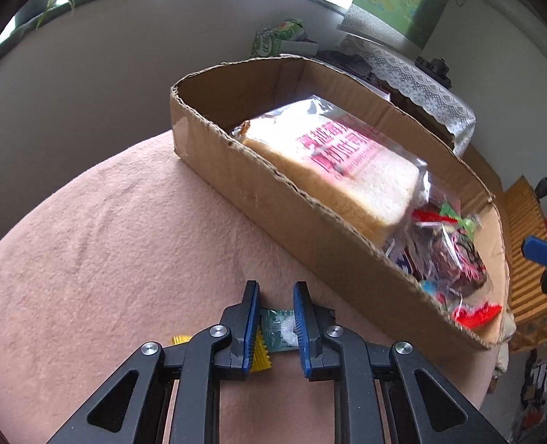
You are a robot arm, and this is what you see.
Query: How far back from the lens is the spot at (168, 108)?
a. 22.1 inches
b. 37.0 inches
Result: a
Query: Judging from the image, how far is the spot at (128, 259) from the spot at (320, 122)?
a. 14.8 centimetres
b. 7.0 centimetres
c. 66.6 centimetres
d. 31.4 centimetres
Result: a
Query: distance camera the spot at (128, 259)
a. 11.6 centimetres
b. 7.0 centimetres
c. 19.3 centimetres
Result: a
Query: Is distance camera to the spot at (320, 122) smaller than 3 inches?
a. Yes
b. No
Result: b
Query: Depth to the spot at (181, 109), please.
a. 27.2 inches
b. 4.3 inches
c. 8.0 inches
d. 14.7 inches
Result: b
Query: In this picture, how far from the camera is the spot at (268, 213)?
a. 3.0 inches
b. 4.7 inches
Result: b
